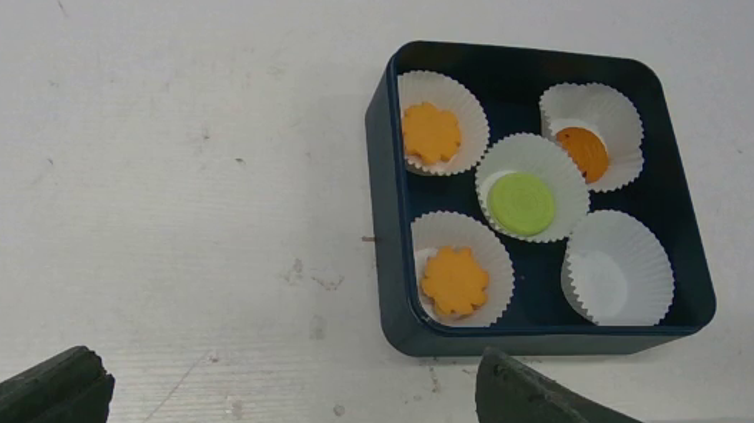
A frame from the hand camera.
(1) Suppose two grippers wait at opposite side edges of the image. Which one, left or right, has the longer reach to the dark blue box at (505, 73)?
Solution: Left
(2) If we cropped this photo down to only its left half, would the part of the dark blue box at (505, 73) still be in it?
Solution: No
